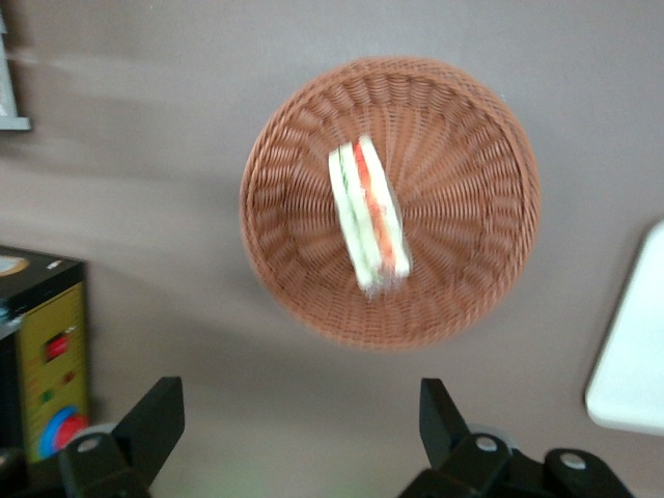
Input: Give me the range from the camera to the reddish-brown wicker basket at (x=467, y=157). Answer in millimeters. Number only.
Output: 415
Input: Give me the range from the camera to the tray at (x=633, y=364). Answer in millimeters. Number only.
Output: 488
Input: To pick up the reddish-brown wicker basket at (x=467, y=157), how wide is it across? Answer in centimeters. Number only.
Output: 29.0
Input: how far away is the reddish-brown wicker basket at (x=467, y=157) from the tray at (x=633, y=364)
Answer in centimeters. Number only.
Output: 33.5
